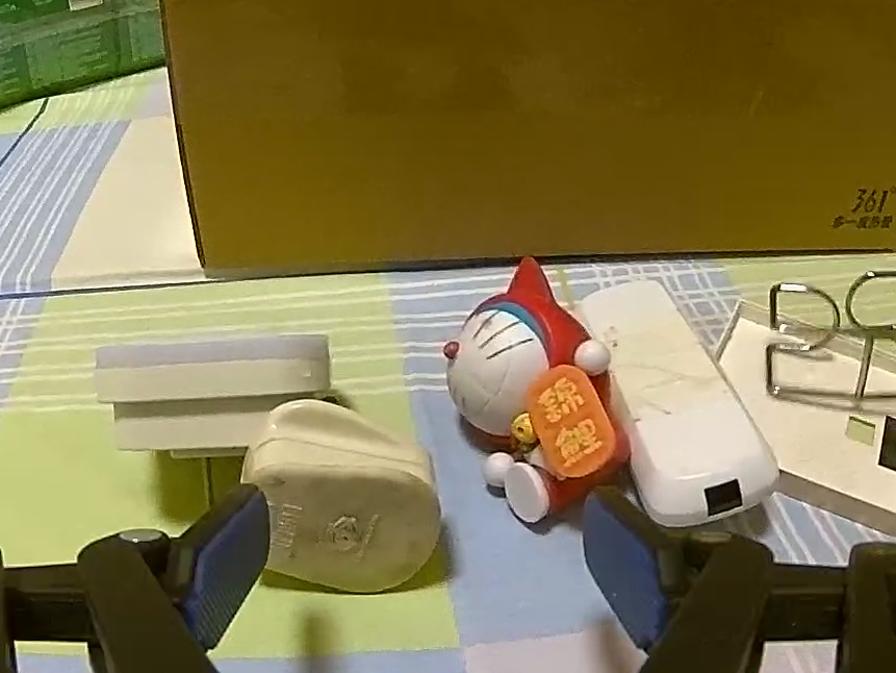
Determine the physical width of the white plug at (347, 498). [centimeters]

5.1 centimeters

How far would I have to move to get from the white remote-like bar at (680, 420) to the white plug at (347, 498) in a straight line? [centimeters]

10.0 centimeters

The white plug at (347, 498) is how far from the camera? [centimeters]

17.9 centimeters

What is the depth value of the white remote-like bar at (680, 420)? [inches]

8.5 inches

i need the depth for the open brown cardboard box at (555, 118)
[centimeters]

28.0 centimeters

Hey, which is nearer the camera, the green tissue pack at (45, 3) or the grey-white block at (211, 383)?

the grey-white block

